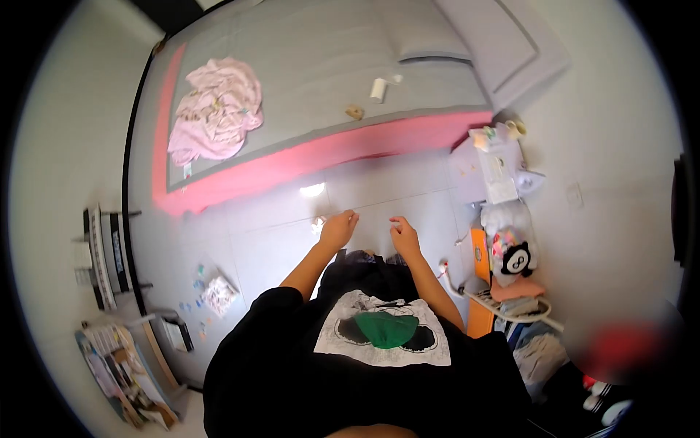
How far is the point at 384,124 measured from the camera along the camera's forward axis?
106.7cm

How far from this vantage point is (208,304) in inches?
54.39

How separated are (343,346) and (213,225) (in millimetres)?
1570

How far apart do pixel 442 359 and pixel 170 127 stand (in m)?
1.738

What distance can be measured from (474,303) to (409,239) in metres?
0.988

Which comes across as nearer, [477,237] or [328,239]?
[328,239]

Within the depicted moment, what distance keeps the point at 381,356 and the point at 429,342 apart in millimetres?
61

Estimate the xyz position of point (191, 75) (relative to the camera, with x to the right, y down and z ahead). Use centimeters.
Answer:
(-104.6, -89.9, 99.6)

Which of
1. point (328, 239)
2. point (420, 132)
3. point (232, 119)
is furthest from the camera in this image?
point (420, 132)

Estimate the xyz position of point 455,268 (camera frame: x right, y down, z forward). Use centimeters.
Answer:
(72.0, 38.7, 135.5)

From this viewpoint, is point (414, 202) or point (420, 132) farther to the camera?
point (414, 202)

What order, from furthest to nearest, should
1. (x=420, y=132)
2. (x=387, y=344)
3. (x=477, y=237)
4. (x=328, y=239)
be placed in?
(x=477, y=237) → (x=420, y=132) → (x=328, y=239) → (x=387, y=344)

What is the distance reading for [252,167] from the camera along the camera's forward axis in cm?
119.9

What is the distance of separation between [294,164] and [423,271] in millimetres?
1037

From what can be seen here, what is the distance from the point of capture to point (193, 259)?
1462 millimetres

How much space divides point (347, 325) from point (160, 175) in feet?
6.639

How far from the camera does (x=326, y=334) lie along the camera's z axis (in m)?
0.243

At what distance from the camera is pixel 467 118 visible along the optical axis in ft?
3.390

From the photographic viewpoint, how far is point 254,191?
144.1cm

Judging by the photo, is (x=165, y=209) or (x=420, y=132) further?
(x=165, y=209)

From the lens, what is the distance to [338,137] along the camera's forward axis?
111.4 cm

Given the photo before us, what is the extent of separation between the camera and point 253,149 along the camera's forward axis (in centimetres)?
101.8

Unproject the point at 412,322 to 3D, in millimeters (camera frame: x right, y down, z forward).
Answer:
(86, 153, 270)
